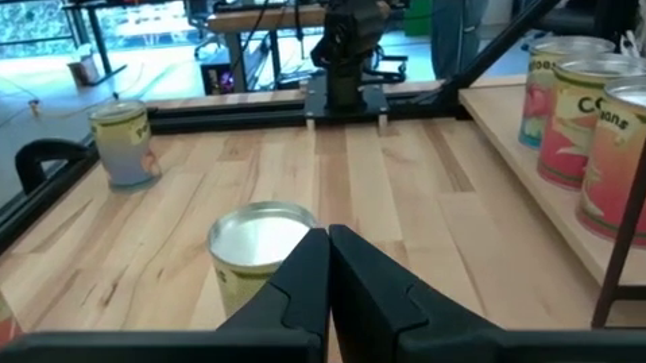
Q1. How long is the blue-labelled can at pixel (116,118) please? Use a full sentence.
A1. The real-world length of the blue-labelled can at pixel (116,118) comes to approximately 10.4 cm.

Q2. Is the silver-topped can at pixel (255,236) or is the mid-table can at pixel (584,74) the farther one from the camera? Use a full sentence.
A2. Of the silver-topped can at pixel (255,236) and the mid-table can at pixel (584,74), the camera is farther from the mid-table can.

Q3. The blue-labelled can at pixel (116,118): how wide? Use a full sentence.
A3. The blue-labelled can at pixel (116,118) measures 6.0 cm across.

